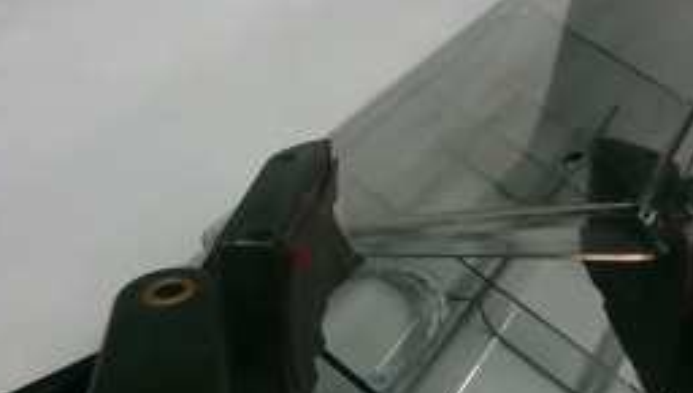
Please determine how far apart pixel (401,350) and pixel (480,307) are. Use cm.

I get 3.4 cm.

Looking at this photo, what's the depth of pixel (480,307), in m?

Roughly 0.212 m.

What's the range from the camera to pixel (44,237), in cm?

It's 21.0 cm away.

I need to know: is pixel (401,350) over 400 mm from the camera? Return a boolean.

false

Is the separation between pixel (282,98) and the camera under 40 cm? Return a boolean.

true

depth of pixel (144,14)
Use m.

Its depth is about 0.282 m.

